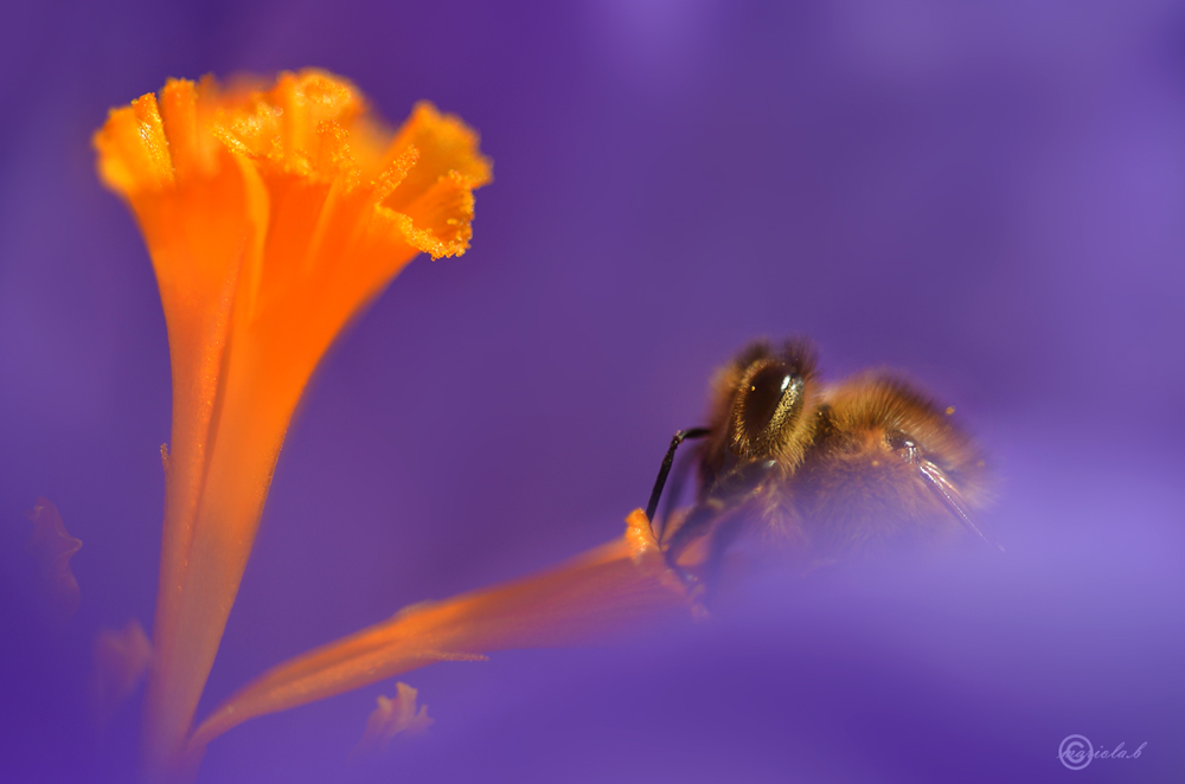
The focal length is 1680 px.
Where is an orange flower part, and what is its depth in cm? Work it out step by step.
Location: (261, 302)
Endpoints: (152, 757), (322, 75)
Apparent size = √((322 - 152)² + (757 - 75)²) = 703 px
Real size ≈ 2.0 cm
Distance = focal length · real size / apparent size = 1680 · 2.0 / 703 = 4.8 cm
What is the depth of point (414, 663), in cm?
4.7
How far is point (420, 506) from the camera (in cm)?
5.5
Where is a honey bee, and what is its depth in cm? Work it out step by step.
Location: (821, 463)
Endpoints: (661, 467), (985, 470)
Apparent size = √((985 - 661)² + (470 - 467)²) = 324 px
Real size ≈ 1.0 cm
Distance = focal length · real size / apparent size = 1680 · 1.0 / 324 = 5.2 cm
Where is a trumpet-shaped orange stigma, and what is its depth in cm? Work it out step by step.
Location: (474, 627)
Endpoints: (193, 733), (670, 570)
Apparent size = √((670 - 193)² + (733 - 570)²) = 504 px
Real size ≈ 1.4 cm
Distance = focal length · real size / apparent size = 1680 · 1.4 / 504 = 4.7 cm
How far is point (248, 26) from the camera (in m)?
0.053
